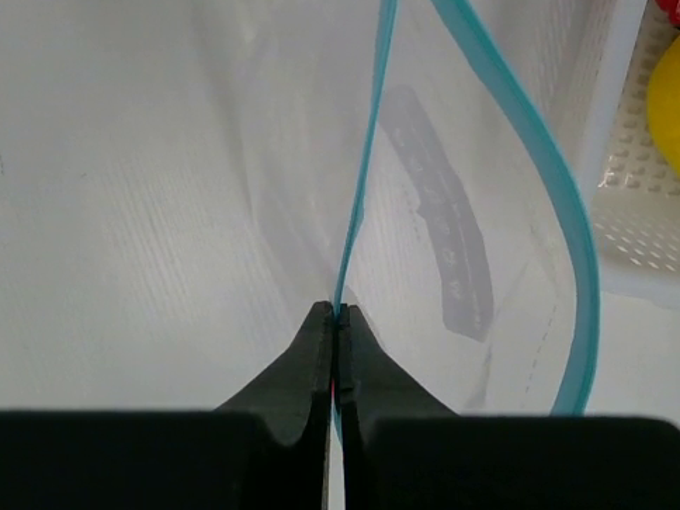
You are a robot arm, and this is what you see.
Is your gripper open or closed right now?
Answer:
Closed, or very nearly so
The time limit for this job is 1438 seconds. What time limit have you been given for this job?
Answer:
The time limit is 1438 seconds.
What's the distance from my viewpoint to the zip-top bag located at [460, 158]?
Answer:
0.350 m.
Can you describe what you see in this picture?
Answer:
My dark gripper fingers are at the blue-green edge of a clear bag over a white surface, with part of a white tray holding something yellow and something red at the upper right.
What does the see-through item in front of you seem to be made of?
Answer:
Clear, thin plastic
Tell me if the point at [603, 70] is farther away than the point at [448, 40].
Answer:
No.
Compute the depth of the point at [284, 31] in camera coordinates.
Answer:
0.319 m.
Calculate the distance from the point at [603, 70] to the zip-top bag located at [460, 158].
Answer:
0.117 m.
